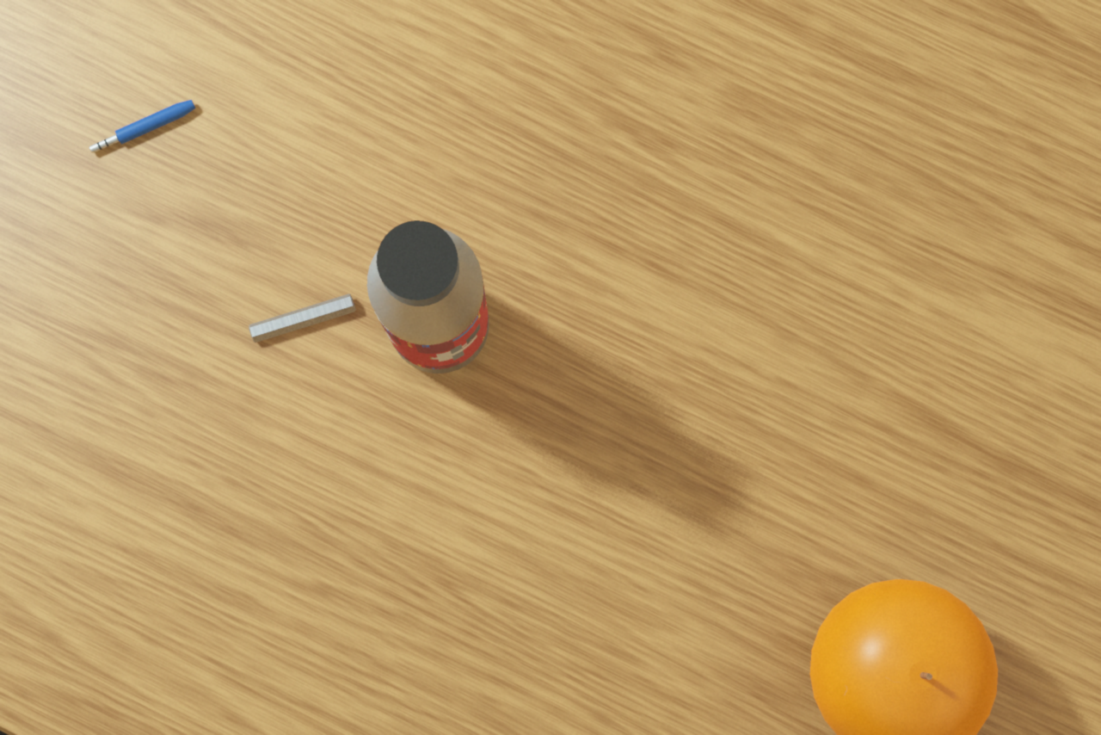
### the camera and the bottle at <429, 296> less than 90cm apart?
yes

### Which one is closer up, the plug at <146, 125> or point <430, 318>? Reply in plain English.
Between the plug at <146, 125> and point <430, 318>, the lens is nearest to point <430, 318>.

### Estimate the camera's range to point <265, 338>. (in cm) Reply in plain English.
Point <265, 338> appears at a camera distance of 73.1cm.

### How far away from the viewer does point <840, 675> sit? (in cm) Reply in plain English.
Measured from the camera, point <840, 675> is 66.0cm away.

